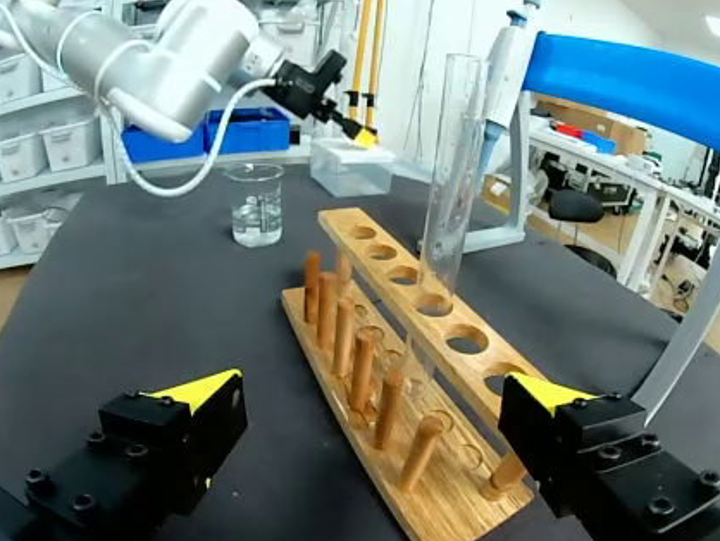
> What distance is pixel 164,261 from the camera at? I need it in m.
0.367 m, roughly.
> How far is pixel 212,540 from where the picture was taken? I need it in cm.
I'd say 13.9 cm.
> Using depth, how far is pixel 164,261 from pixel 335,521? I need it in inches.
Roughly 12.8 in.
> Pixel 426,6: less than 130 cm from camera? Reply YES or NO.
NO
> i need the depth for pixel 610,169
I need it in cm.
Its depth is about 143.0 cm.
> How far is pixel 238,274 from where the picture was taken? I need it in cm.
35.6 cm.
